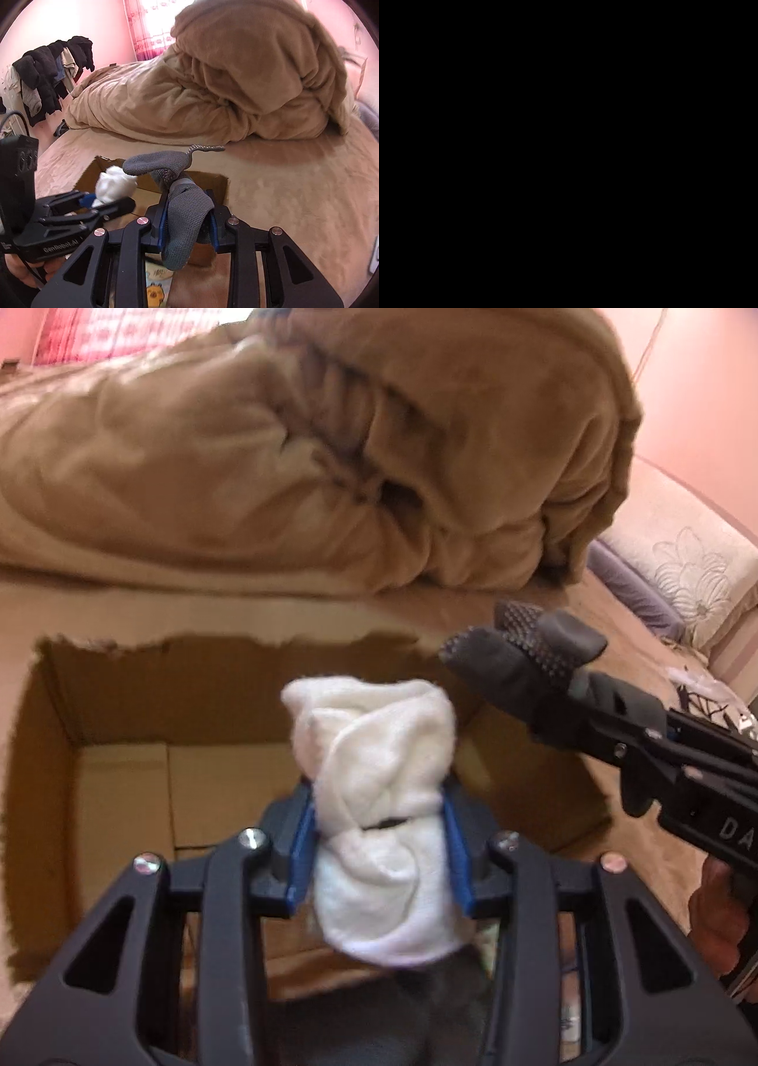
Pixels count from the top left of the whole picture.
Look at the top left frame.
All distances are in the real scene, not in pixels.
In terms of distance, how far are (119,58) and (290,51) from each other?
284.4 cm

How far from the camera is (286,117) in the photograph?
0.941 feet

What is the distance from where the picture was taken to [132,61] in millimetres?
2372

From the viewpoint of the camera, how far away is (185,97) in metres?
0.325

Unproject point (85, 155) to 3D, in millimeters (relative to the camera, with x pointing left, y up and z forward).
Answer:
(342, 0, 403)

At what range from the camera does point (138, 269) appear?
0.146ft

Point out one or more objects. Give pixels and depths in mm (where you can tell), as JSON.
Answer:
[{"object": "curtained window", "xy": [152, 26]}, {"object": "heaped tan duvet", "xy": [237, 78], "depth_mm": 221}]

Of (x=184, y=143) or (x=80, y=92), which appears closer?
(x=184, y=143)

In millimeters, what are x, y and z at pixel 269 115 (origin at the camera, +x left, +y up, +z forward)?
(-196, 95, 298)

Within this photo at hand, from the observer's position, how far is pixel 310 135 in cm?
30.5

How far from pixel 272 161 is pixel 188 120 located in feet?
0.709

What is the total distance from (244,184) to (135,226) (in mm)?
223

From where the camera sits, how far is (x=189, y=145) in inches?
14.38

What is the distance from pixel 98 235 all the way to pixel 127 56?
3.096 m

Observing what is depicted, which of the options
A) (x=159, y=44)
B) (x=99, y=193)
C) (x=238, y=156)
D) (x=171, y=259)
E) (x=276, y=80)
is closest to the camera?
(x=171, y=259)

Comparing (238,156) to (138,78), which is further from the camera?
(138,78)

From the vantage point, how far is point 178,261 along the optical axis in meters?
0.078

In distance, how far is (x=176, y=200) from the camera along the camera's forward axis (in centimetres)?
9.8
